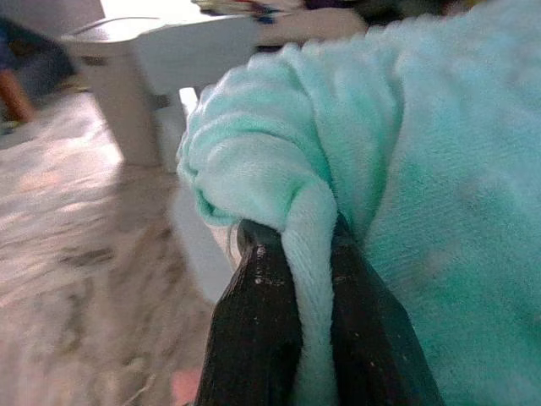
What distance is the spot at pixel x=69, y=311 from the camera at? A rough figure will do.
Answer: Looks like 41in.
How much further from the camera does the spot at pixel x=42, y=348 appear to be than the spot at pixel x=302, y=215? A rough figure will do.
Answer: Around 35in, I think.
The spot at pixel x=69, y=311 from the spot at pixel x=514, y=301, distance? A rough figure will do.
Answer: Estimated: 48in.
